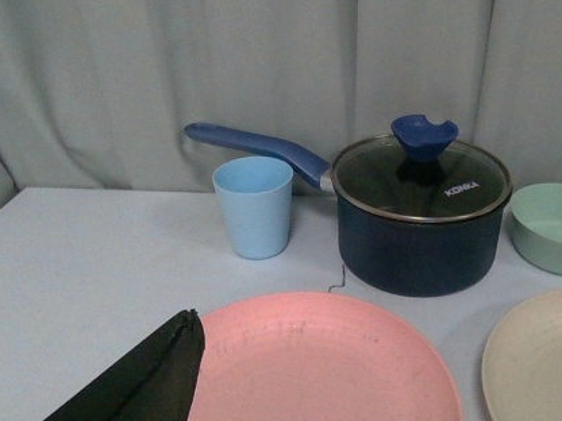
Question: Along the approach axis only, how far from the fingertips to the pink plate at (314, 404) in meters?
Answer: 0.189

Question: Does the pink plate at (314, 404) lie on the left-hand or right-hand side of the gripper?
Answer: left

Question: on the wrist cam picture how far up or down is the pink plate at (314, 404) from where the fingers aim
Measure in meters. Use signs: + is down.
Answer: 0.255

